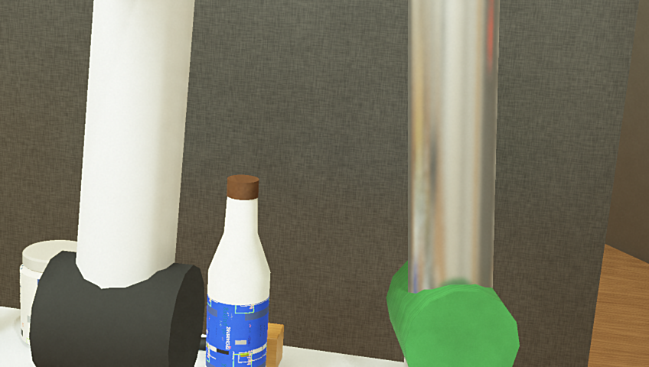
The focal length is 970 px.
Which one's further back, the bottle @ [239, 284] or pixel [60, 266]?
the bottle @ [239, 284]
Which one's further back, pixel [407, 350] or pixel [561, 142]?
pixel [561, 142]
Which one's further back, pixel [353, 63] or pixel [449, 332]?
pixel [353, 63]
